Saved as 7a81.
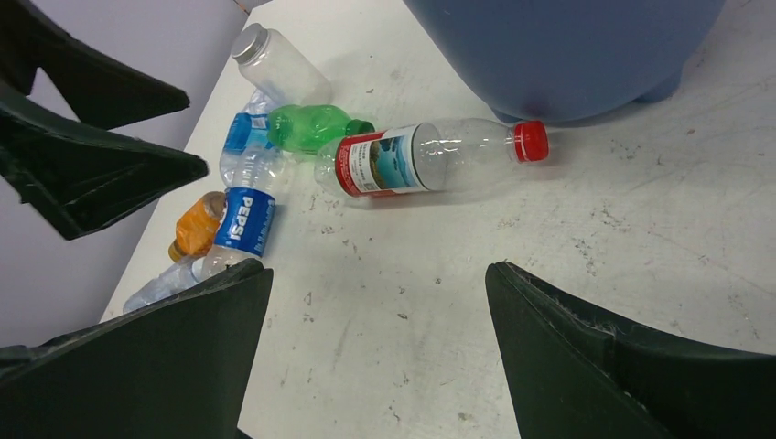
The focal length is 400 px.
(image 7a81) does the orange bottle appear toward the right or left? left
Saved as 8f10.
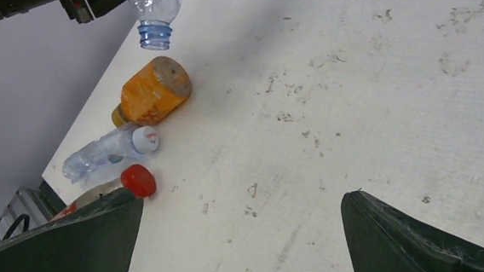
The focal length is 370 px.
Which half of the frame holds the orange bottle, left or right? left
